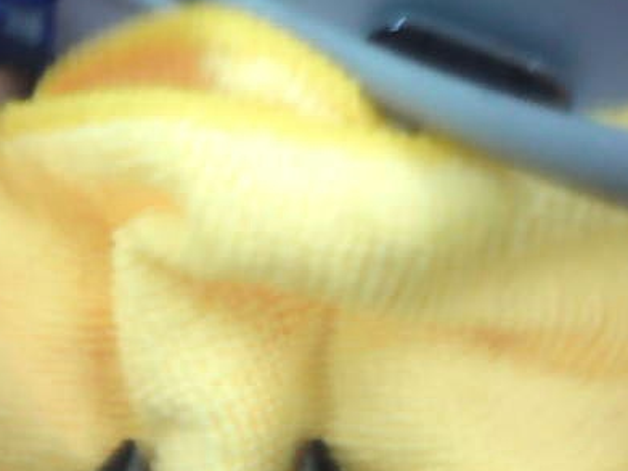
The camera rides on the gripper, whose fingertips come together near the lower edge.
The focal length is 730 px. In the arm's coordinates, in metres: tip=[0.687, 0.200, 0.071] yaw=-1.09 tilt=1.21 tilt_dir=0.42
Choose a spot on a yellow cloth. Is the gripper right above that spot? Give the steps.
Yellow cloth: pixel (188, 251)
Going straight down, the gripper lands at: (223, 449)
Error right in the image ≈ -0.008 m
Error up in the image ≈ 0.015 m
Image right, in the arm's axes = (cos(yaw), sin(yaw)) = (cos(-1.09), sin(-1.09)) = (0.462, -0.887)
Image up, in the arm's axes = (-sin(yaw), cos(yaw)) = (0.887, 0.462)
Move = error right * image right + error up * image up = -0.008 * (0.462, -0.887) + 0.015 * (0.887, 0.462) = (0.010, 0.014) m
New position = tip + move = (0.687, 0.200) + (0.010, 0.014) = (0.697, 0.214) m
Distance to move = sqrt(0.010^2 + 0.014^2) = 0.017 m
Lined up (within 0.02 m)? 0.017 < 0.02, so yes
